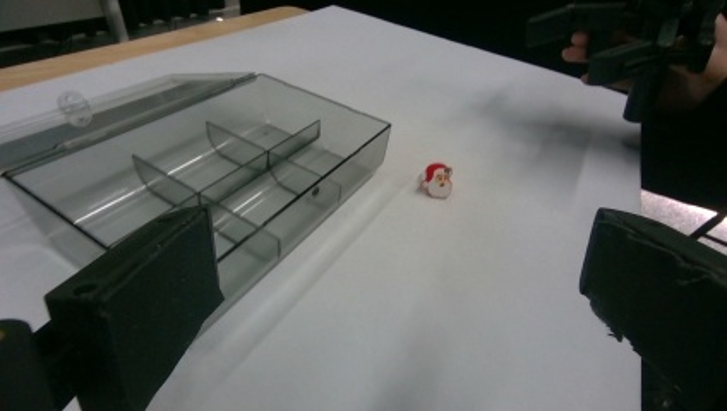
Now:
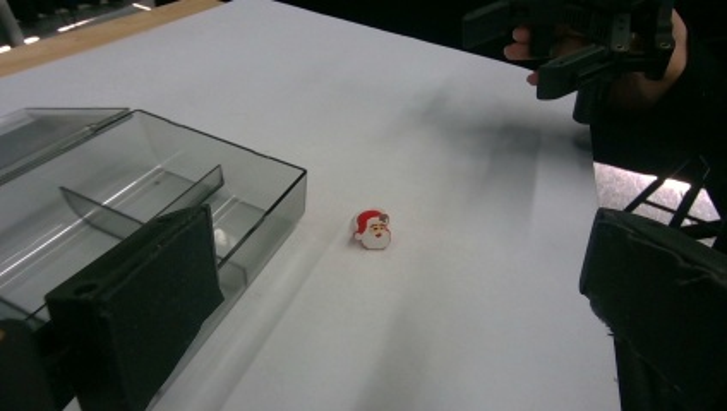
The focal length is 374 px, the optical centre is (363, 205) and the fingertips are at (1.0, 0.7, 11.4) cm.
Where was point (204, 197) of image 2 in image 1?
[299, 148]
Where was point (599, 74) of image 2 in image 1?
[645, 65]
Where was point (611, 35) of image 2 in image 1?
[659, 33]
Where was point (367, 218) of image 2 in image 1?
[434, 169]
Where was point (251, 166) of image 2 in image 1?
[345, 121]
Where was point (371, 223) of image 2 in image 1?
[437, 173]
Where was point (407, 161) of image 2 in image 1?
[466, 141]
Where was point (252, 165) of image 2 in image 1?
[346, 120]
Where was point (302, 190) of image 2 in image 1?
[385, 140]
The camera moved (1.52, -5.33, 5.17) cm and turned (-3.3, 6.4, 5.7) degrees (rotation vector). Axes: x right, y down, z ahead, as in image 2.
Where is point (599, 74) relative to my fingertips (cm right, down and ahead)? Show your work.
In image 1: (645, 65)
Lens distortion: small
Without the rotation = (645, 65) rotated by (3.3, -6.4, -5.7) degrees = (575, 27)
Parallax in y = 27 - 74 = -47 px
Pixels from centre = 27 - 205 = -178 px
Depth = (focal length * move down - pixels from centre * move ahead) / parallax = (374 * (-5.33) - (-178) * 5.17) / (-47) = (-1993.42 - (-920.26)) / (-47) = -1073.16 / (-47) = 22.8 cm
Right of the camera ~ 14.5 cm
Down from the camera ~ -8.1 cm
From the fingertips = (right, down, depth) - fingertips = (14.5, -8.1, 22.8) - (1.0, 0.7, 11.4) = (13.5, -8.8, 11.4) cm
Is that point where the fingertips would close? no
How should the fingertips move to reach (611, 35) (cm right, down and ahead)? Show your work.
In image 1: (659, 33)
Lens distortion: small
Without the rotation = (659, 33) rotated by (3.3, -6.4, -5.7) degrees = (586, -5)
Parallax in y = -5 - 35 = -40 px
Pixels from centre = -5 - 205 = -210 px
Depth = (focal length * move down - pixels from centre * move ahead) / parallax = (374 * (-5.33) - (-210) * 5.17) / (-40) = (-1993.42 - (-1085.7)) / (-40) = -907.72 / (-40) = 22.7 cm
Right of the camera ~ 15.2 cm
Down from the camera ~ -10.5 cm
From the fingertips = (right, down, depth) - fingertips = (15.2, -10.5, 22.7) - (1.0, 0.7, 11.4) = (14.2, -11.2, 11.3) cm
Is that point where the fingertips would close? no
